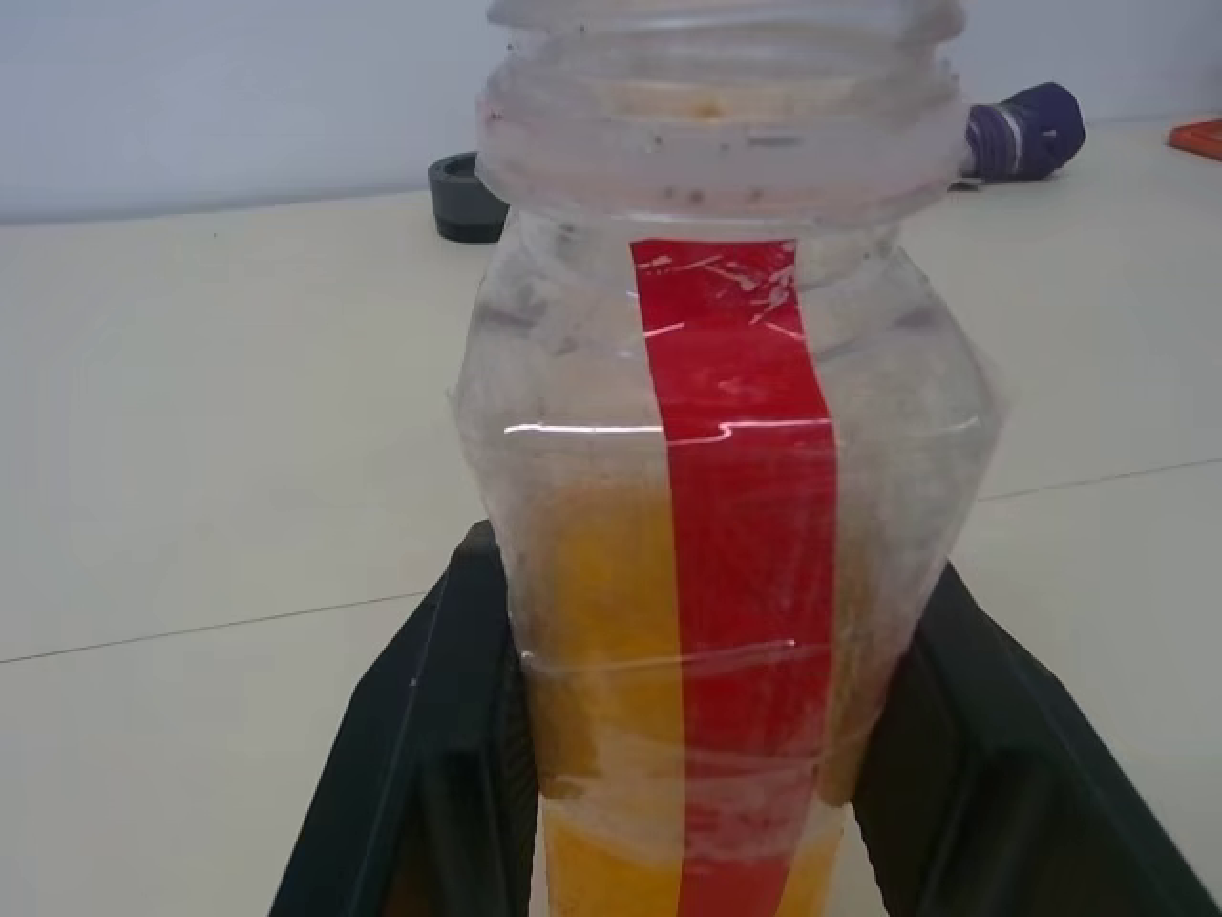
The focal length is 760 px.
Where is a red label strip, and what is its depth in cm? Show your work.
Position in the image: (736, 383)
Opposite edges: (677, 581), (833, 569)
Apparent size = sqrt((833 - 677)**2 + (581 - 569)**2) = 156 px
Physical size ~ 1.2 cm
Depth = focal length * physical size / apparent size = 760 * 1.2 / 156 = 5.8 cm
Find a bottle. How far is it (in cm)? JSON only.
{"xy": [778, 514], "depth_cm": 5.7}
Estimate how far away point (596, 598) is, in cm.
6.1
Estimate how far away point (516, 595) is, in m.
0.066
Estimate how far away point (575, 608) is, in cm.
6.2
